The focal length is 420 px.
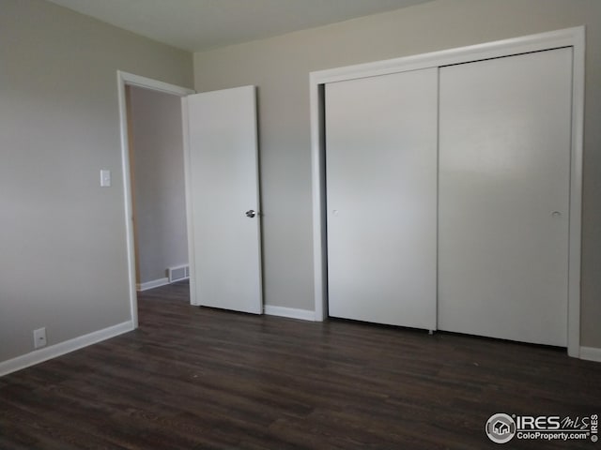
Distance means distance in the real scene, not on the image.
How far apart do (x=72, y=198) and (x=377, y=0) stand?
101 inches

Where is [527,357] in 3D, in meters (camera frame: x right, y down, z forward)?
(1.48, 0.87, 2.75)

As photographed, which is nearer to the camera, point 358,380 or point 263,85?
point 358,380

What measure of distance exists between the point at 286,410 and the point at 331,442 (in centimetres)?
35

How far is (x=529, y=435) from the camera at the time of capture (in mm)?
1902

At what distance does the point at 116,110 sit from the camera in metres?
3.33

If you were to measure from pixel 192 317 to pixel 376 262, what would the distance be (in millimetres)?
1733

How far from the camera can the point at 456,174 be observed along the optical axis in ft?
9.98

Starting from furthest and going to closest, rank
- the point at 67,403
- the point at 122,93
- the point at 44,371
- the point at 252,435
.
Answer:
the point at 122,93 → the point at 44,371 → the point at 67,403 → the point at 252,435

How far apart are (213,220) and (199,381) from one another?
176cm

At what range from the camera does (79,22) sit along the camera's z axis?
3.05m

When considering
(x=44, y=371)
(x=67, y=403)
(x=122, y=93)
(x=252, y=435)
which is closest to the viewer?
(x=252, y=435)

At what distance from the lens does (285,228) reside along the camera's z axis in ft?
12.2

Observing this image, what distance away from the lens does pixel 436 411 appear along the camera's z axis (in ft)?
6.92

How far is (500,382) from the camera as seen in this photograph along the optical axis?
2.42 meters

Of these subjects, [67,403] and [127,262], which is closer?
[67,403]

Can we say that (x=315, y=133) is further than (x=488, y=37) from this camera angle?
Yes

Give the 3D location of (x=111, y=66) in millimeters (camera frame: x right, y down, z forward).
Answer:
(-1475, -1241, 3291)

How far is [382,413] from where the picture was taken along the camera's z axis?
2098 mm

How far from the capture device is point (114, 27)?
3307mm

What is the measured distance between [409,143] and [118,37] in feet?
7.98

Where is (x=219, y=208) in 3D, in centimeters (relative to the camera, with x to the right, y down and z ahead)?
(-75, -15, 392)

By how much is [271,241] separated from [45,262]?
1742mm
